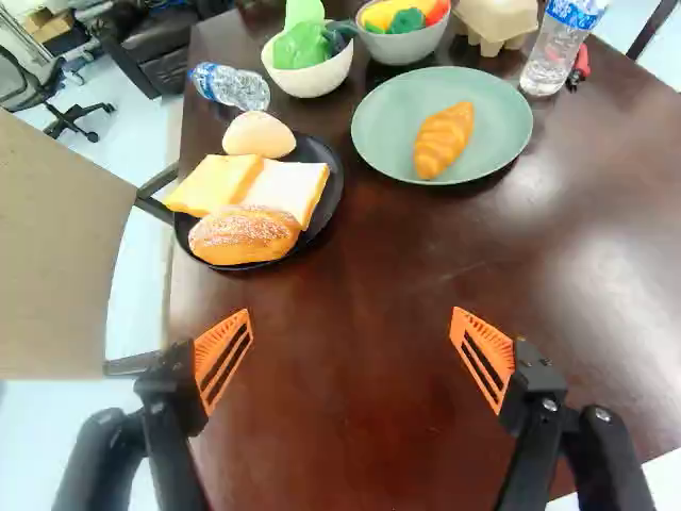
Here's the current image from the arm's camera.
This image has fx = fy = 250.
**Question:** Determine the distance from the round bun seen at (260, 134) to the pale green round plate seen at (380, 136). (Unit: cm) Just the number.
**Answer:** 18.0

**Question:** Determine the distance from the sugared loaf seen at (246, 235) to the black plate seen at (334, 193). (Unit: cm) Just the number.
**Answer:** 14.0

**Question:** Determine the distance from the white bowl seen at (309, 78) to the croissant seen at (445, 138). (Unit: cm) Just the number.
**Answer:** 26.0

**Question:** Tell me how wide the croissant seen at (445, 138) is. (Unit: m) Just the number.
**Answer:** 0.065

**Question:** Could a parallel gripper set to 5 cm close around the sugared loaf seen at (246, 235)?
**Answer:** no

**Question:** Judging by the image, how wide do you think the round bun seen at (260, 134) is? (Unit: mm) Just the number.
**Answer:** 67

